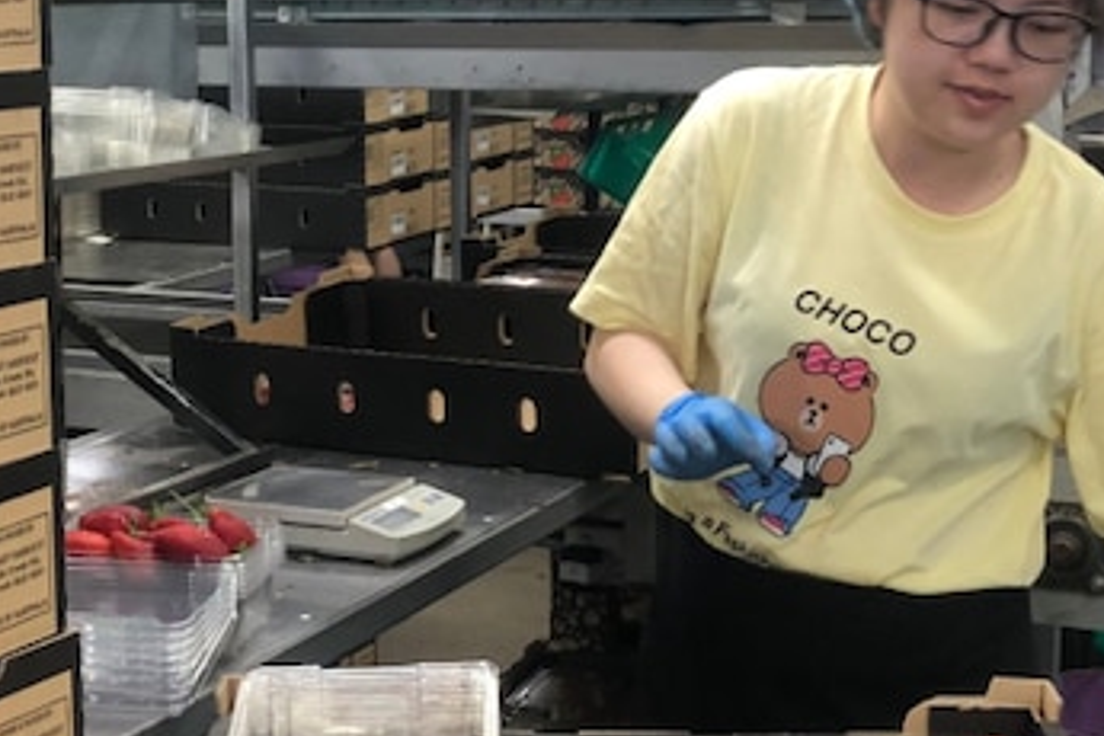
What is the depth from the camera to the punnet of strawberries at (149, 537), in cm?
227.5
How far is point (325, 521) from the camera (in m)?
2.62
